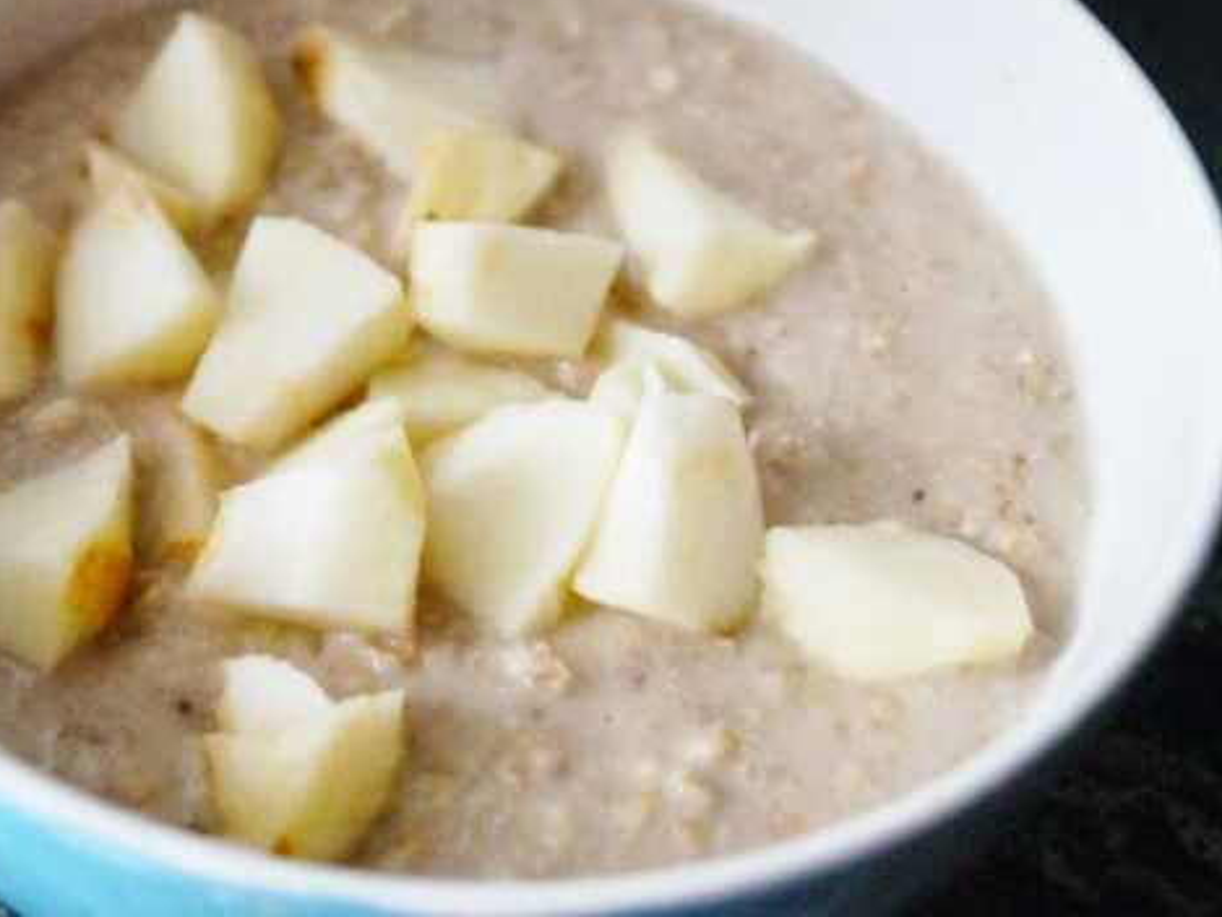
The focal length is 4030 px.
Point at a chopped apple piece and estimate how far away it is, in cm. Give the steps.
Pixel: (678, 511)
Edges: (676, 623), (683, 389)
Apparent span = √((683 − 676)² + (623 − 389)²) = 234 px
True span ≈ 2.2 cm
Distance from the camera = focal length × true span ÷ apparent span = 4030 × 2.2 ÷ 234 = 37.9 cm
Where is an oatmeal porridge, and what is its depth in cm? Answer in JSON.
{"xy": [452, 425], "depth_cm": 39.2}
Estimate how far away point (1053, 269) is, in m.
0.417
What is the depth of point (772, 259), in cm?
41.4
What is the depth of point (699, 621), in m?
0.376
